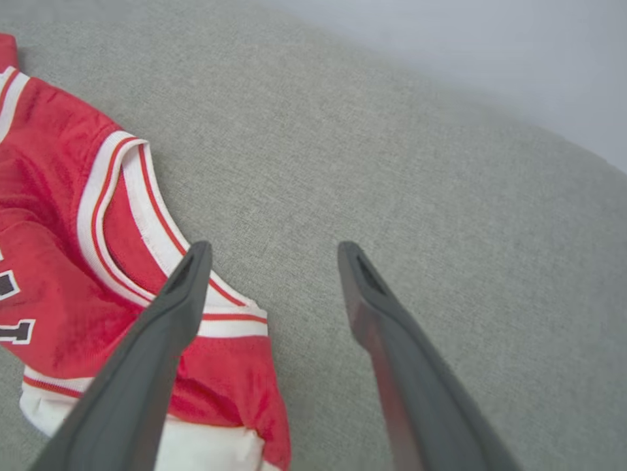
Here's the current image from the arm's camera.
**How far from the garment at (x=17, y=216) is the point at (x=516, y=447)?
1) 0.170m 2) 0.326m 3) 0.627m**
2

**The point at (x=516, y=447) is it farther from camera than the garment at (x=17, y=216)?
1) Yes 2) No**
1

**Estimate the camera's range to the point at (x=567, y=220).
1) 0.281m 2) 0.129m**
1

